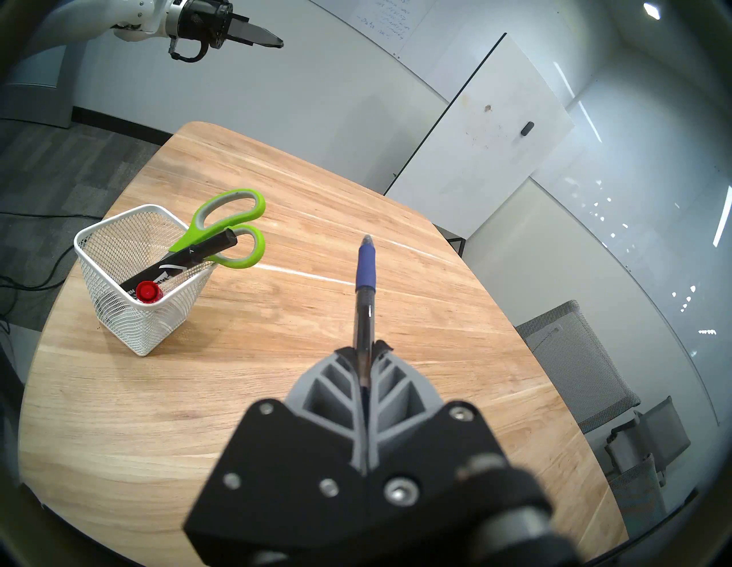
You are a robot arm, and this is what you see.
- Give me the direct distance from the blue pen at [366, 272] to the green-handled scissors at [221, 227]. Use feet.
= 0.5
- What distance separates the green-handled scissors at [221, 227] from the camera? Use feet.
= 0.8
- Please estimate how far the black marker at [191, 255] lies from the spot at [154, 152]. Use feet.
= 6.7
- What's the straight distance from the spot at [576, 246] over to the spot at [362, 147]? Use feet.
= 6.7
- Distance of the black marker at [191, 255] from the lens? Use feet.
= 0.7
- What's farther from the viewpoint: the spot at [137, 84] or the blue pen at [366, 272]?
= spot at [137, 84]
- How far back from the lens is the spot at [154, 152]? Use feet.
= 5.4
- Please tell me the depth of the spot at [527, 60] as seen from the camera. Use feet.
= 5.5
